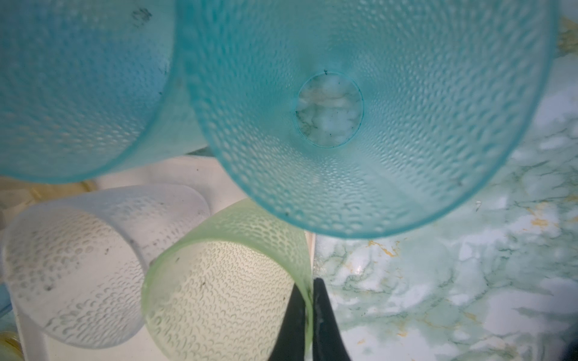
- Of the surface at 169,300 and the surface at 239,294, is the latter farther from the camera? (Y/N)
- Y
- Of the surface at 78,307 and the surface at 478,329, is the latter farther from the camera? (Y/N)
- Y
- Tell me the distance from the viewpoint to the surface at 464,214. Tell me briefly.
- 16.7 cm from the camera.
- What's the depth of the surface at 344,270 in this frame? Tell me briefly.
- About 18.0 cm.
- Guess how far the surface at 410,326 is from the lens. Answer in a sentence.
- The depth is 18.8 cm.
